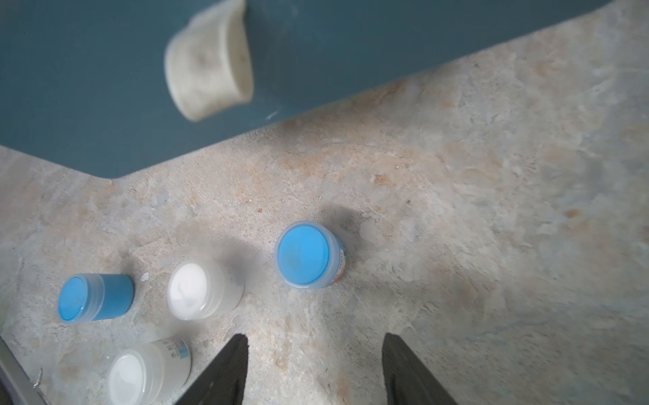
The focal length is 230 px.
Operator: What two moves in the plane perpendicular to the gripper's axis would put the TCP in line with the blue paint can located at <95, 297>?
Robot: Left by 16.7 cm, then down by 4.2 cm
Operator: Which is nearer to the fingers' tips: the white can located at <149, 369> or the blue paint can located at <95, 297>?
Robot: The white can
